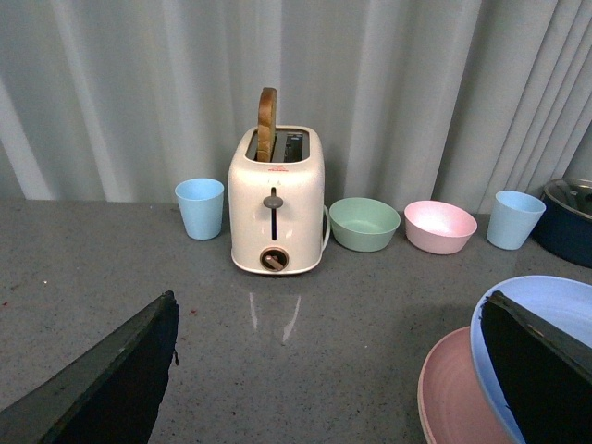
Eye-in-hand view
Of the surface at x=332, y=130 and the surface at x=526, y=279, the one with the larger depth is the surface at x=332, y=130.
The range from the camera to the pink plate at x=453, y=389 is 383 millimeters.
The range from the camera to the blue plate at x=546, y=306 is 350 millimeters.
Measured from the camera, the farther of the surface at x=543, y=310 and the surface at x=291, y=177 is the surface at x=291, y=177.
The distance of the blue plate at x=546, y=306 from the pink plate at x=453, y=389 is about 124 millimeters.
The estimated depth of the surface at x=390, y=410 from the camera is 369 millimeters.
